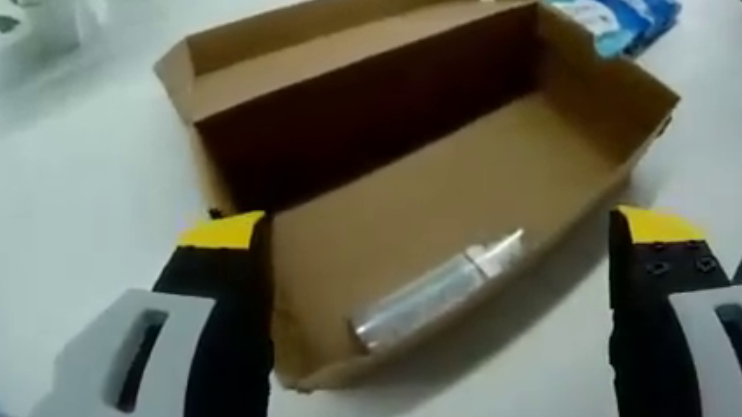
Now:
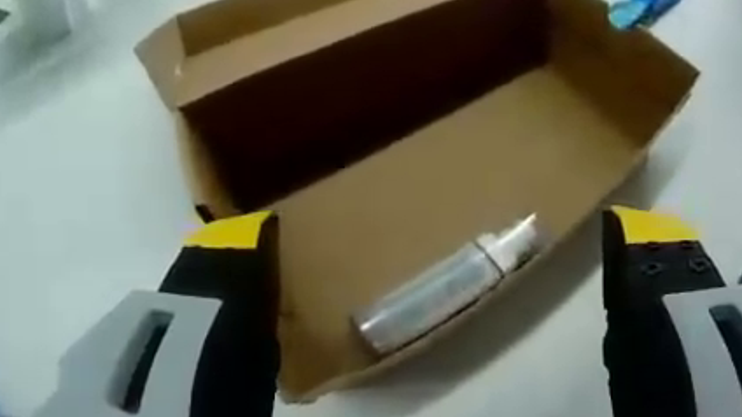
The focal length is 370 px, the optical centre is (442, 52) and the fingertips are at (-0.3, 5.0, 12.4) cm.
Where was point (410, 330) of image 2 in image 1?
[403, 332]
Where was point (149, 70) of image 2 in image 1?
[166, 87]
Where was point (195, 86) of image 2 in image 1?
[207, 104]
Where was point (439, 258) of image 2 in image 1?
[431, 267]
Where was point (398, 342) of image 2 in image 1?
[392, 343]
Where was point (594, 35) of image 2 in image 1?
[580, 65]
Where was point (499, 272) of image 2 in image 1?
[487, 281]
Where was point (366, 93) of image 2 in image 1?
[366, 116]
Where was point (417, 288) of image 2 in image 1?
[410, 294]
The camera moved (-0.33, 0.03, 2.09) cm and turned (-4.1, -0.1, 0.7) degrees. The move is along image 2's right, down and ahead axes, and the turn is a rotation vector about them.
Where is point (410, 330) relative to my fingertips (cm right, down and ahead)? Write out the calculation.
In image 1: (403, 332)
Lens distortion: too large to triangulate
Depth ≈ 14.2 cm
Right of the camera ≈ -1.6 cm
Down from the camera ≈ 13.4 cm
From the fingertips = (right, down, depth) − fingertips = (-1.6, 13.4, 14.2) − (-0.3, 5.0, 12.4) = (-1.3, 8.4, 1.8) cm
Would closing now pinch that exact spot? no
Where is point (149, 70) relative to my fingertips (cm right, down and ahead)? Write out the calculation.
In image 1: (166, 87)
Lens distortion: too large to triangulate
Depth ≈ 14.8 cm
Right of the camera ≈ -15.3 cm
Down from the camera ≈ 0.9 cm
From the fingertips = (right, down, depth) − fingertips = (-15.3, 0.9, 14.8) − (-0.3, 5.0, 12.4) = (-15.0, -4.1, 2.4) cm
Would closing now pinch that exact spot? no
